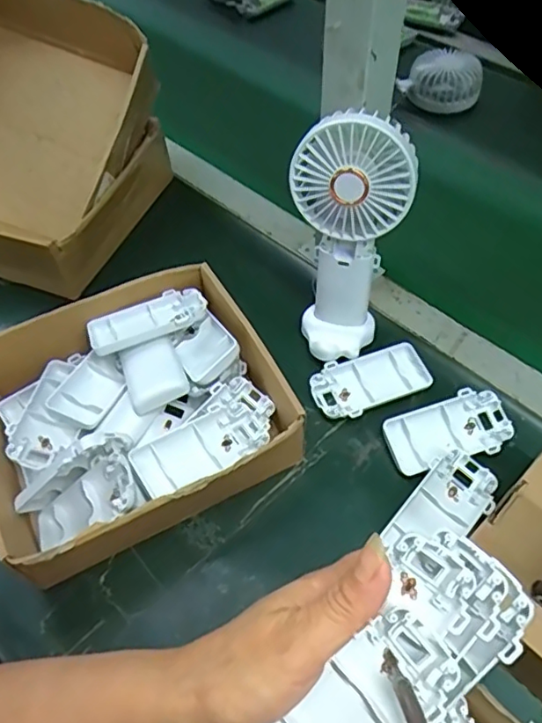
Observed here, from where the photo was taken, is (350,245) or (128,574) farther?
(350,245)

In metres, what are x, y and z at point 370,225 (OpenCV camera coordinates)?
(0.073, -0.100, 0.425)

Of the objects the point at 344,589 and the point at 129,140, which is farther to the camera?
the point at 129,140

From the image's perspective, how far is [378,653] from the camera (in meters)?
0.272

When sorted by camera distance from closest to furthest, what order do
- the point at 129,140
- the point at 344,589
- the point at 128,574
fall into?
the point at 344,589
the point at 128,574
the point at 129,140

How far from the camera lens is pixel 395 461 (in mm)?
440

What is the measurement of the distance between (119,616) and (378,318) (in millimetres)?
312

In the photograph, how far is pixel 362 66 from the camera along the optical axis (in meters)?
0.381

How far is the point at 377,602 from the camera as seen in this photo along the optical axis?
0.816 feet

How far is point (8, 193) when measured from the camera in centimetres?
59.2

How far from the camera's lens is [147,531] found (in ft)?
1.334

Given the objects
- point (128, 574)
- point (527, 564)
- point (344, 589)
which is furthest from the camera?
point (128, 574)

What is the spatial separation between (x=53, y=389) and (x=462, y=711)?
351 mm

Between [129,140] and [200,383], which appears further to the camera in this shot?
[129,140]

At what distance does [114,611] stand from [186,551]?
0.200ft

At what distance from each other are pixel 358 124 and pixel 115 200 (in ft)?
0.872

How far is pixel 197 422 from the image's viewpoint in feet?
1.372

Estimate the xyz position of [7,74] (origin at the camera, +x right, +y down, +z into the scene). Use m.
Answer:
(-0.263, -0.287, 0.579)

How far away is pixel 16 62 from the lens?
0.582 m

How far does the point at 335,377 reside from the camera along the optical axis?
1.584 ft

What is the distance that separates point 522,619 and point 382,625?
0.208 feet

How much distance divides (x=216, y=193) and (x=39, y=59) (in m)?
0.217

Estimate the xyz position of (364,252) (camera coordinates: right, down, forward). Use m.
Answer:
(0.073, -0.084, 0.450)
